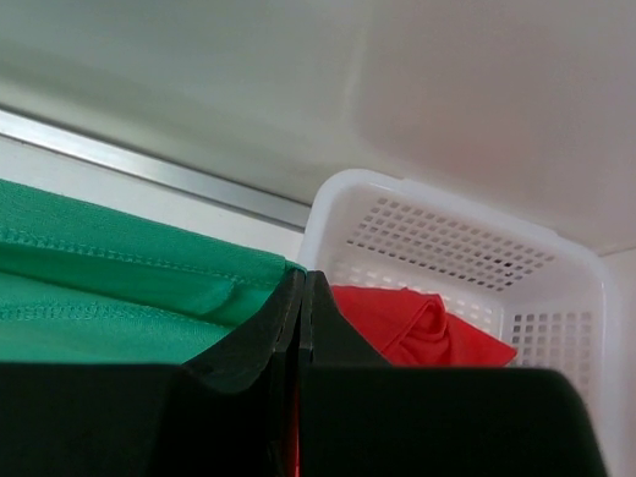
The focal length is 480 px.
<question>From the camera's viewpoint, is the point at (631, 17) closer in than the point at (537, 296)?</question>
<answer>yes</answer>
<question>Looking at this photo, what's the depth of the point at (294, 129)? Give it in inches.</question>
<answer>13.7 inches</answer>
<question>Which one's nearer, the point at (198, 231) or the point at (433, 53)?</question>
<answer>the point at (433, 53)</answer>
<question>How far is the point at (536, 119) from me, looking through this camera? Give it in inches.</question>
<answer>10.6 inches</answer>
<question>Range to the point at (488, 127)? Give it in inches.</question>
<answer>11.4 inches</answer>
